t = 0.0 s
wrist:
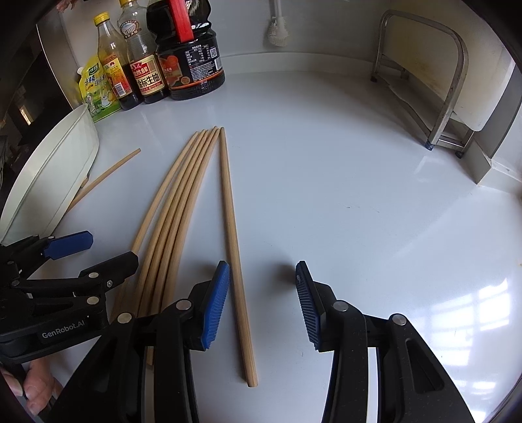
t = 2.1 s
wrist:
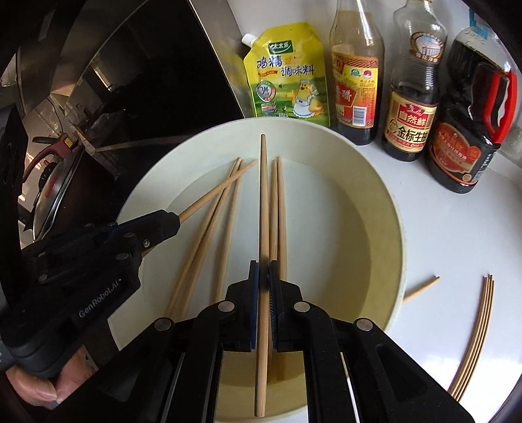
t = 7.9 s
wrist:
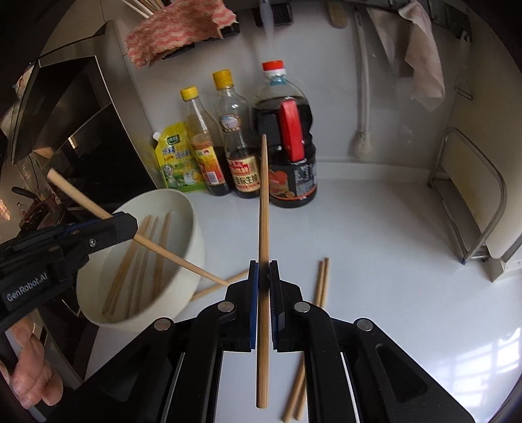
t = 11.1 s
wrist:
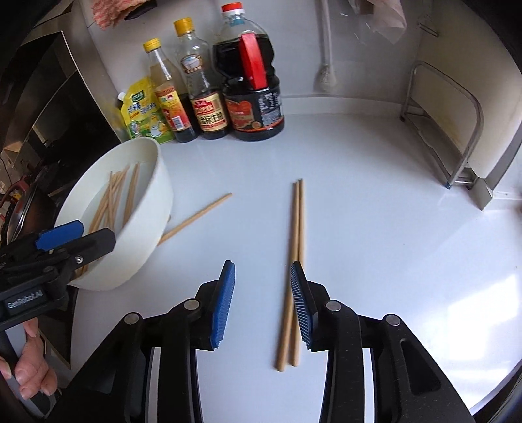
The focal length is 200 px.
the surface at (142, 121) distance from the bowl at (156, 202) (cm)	30.5
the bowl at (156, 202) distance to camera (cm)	23.1
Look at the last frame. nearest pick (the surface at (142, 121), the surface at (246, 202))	surface at (246, 202)
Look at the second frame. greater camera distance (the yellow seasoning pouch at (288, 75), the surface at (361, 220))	yellow seasoning pouch at (288, 75)
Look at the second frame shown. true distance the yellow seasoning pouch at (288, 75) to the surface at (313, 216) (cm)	21.9
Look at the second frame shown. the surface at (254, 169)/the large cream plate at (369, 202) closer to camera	large cream plate at (369, 202)
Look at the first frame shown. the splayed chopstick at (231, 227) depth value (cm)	14.6
